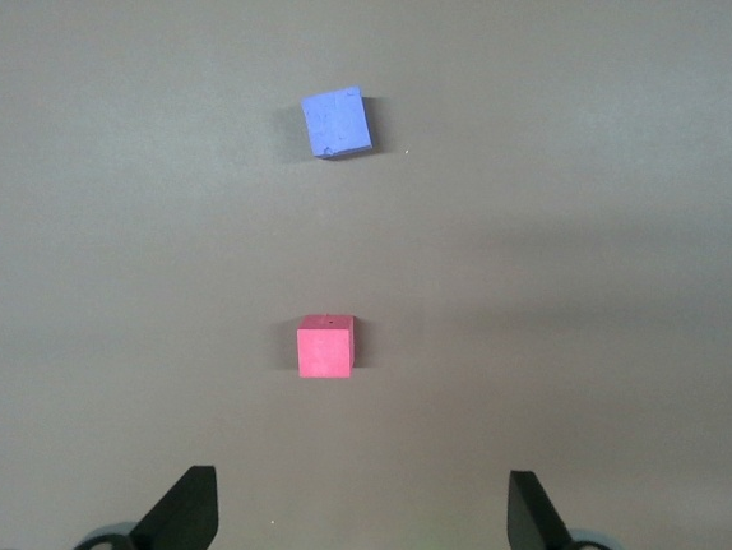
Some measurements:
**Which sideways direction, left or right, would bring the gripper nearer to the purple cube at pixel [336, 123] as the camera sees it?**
Left.

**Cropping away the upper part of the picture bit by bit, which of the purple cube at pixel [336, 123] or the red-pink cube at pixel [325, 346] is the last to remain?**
The red-pink cube.

